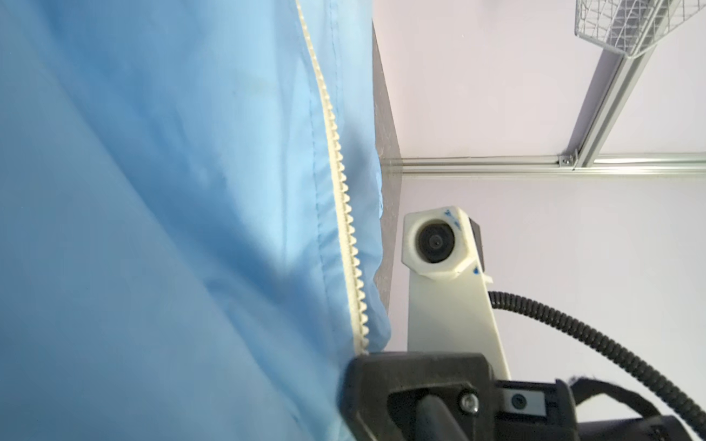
As far as I can tell, the surface at (452, 54) is 24.7 in from the camera.
The camera's distance to the surface at (457, 102) comes out to 28.7 in.
The 3D distance between the surface at (470, 24) and the surface at (457, 102) comes to 6.7 in.
As far as I can tell, the surface at (445, 51) is 24.5 in from the camera.
From where the picture was taken, the surface at (470, 24) is about 22.7 in away.
